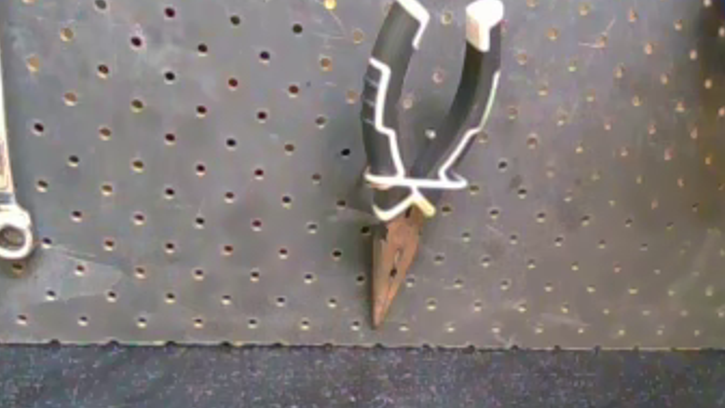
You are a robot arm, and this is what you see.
1. Figure out whether the pliers at <387, 102> or the surface at <281, 223> is nearer the camera.
The pliers at <387, 102> is closer to the camera.
2. Check if the surface at <5, 126> is closer to camera than the surface at <417, 277>.
yep
3. Camera distance of the surface at <180, 229>?
I'd estimate 33.8 cm.
4. Need depth of the surface at <473, 171> from the camera.
34.6 cm or so.
5. What's the z-distance of the surface at <318, 22> from the camera?
It's roughly 31.6 cm from the lens.
6. In this picture, how far from the camera is the surface at <214, 387>?
About 33.0 cm.
